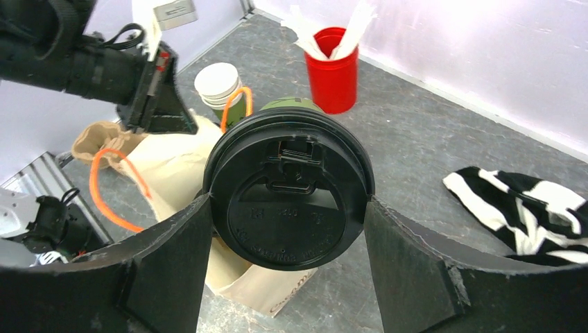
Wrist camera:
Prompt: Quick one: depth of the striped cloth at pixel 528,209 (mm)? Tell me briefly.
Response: Approximately 486 mm.

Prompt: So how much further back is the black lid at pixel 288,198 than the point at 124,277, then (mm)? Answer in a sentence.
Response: That's about 74 mm.

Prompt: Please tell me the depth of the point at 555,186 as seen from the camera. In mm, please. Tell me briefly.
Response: Approximately 474 mm.

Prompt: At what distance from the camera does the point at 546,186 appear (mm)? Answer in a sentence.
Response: It's roughly 475 mm from the lens.

